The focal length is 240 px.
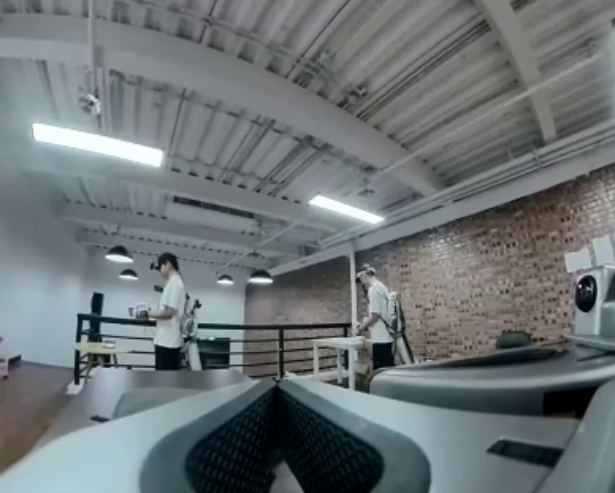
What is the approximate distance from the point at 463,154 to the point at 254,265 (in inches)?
214.05

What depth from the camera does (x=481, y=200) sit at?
3148 millimetres

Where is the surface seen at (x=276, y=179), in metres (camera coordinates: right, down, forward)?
(-0.449, -0.999, 3.471)

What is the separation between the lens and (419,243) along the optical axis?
12.767ft

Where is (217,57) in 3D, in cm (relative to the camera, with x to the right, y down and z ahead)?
(-63.7, -145.5, 147.6)

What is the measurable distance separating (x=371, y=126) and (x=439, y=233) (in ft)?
6.93

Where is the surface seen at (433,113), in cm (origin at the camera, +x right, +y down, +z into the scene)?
(136.1, -141.2, 226.5)

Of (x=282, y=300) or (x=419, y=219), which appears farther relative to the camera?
(x=282, y=300)

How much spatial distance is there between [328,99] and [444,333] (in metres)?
3.45

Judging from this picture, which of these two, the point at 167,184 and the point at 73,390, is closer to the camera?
the point at 73,390

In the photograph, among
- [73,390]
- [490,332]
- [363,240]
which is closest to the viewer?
[73,390]

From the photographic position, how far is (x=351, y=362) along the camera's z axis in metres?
2.95

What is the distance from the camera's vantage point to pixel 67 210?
323.8cm

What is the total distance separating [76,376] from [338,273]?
4.91 m

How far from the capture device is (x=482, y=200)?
3.13m

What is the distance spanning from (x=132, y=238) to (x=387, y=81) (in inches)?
247.80

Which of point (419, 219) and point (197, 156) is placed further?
point (419, 219)

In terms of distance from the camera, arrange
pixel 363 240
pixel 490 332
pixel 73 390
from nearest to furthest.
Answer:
pixel 73 390 < pixel 490 332 < pixel 363 240

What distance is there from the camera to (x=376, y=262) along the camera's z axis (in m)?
4.52

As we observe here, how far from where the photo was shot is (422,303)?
11.978 feet

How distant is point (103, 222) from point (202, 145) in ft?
9.88

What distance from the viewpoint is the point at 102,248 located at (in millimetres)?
4924

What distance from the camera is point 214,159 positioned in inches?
113.43
